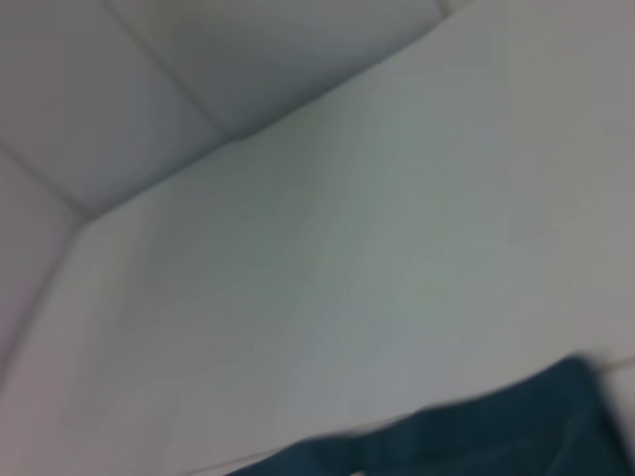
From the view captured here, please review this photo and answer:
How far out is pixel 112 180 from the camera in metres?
1.07

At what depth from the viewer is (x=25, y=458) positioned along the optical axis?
73.4cm

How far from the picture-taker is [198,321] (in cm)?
67.3

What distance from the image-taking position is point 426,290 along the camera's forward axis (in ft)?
1.56

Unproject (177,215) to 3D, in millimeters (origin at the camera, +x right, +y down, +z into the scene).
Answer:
(-227, -38, 931)

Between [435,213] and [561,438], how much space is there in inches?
9.67

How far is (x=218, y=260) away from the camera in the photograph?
74.3 cm

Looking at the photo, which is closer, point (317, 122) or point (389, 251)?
point (389, 251)

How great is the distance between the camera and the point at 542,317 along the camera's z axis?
1.287 ft

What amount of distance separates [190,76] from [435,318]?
61.0 cm

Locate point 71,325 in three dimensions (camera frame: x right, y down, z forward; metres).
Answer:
(-0.376, 0.128, 0.906)

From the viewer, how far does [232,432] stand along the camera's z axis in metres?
0.51

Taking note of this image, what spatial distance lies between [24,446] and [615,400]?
0.70m

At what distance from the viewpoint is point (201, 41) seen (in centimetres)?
85.3

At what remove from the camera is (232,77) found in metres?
0.89

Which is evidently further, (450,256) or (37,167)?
(37,167)

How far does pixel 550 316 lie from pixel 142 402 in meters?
0.44

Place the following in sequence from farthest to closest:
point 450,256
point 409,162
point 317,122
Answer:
point 317,122 → point 409,162 → point 450,256

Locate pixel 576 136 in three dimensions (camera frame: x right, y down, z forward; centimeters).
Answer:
(20.4, -8.4, 48.9)

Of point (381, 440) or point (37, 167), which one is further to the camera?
point (37, 167)

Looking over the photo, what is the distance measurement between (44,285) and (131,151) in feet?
0.88

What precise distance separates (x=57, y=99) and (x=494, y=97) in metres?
0.69

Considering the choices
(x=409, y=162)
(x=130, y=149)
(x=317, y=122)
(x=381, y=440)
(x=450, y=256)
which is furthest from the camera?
(x=130, y=149)
